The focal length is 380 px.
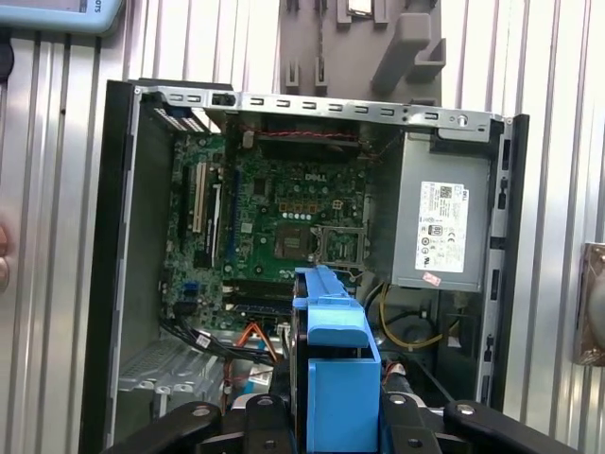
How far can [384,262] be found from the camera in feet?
1.196

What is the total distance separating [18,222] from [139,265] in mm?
244

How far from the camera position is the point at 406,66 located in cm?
40.8

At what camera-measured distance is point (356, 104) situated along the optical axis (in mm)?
315

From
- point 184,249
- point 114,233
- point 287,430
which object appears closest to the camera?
point 287,430

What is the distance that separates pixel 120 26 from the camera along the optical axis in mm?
492

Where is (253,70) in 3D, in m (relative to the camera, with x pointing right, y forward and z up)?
(-0.061, 0.491, 0.211)

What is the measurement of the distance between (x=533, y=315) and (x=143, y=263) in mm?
488

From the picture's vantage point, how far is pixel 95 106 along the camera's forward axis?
493mm

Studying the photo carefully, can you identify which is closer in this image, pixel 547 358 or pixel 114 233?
pixel 114 233

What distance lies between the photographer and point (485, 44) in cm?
48.9

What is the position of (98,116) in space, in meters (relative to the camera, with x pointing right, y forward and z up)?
(-0.267, 0.493, 0.152)

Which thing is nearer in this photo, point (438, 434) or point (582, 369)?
point (438, 434)

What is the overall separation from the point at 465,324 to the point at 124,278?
301mm

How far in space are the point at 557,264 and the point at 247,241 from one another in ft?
1.333

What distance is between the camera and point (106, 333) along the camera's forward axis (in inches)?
12.46

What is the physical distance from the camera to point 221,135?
1.549 feet

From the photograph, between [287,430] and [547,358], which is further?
[547,358]

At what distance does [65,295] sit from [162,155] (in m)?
0.237

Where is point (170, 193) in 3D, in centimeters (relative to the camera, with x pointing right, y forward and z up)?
(-16.3, 47.2, 4.8)

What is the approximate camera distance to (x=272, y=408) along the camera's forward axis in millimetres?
108

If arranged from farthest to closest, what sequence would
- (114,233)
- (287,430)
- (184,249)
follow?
(184,249)
(114,233)
(287,430)

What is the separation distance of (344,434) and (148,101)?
12.59 inches
